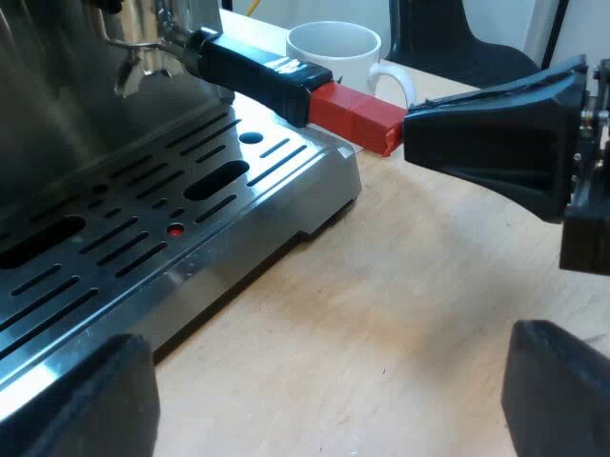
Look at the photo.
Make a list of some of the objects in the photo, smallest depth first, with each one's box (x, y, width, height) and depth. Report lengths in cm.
1. black portafilter: [404, 56, 206, 218], 22.5 cm
2. silver espresso machine: [0, 0, 360, 420], 38.2 cm
3. white mug: [286, 21, 130, 86], 51.9 cm
4. black chair: [387, 0, 152, 88], 102.9 cm

